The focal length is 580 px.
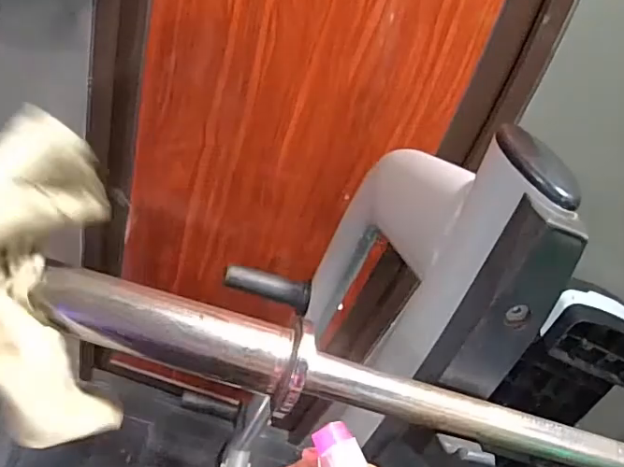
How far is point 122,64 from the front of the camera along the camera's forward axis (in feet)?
3.117

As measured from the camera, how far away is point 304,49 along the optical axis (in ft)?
2.971

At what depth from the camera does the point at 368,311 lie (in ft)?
4.141

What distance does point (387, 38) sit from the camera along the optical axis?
881 mm

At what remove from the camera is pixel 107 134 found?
101.4 centimetres

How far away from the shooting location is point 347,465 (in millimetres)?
283

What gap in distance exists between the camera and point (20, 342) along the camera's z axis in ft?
1.018

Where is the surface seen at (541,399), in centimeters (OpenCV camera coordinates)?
(54.0, 34.5, 119.6)

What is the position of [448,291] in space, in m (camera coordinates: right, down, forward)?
(0.109, 0.042, 0.444)

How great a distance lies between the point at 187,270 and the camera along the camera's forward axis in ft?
4.123

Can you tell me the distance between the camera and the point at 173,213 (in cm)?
118.3
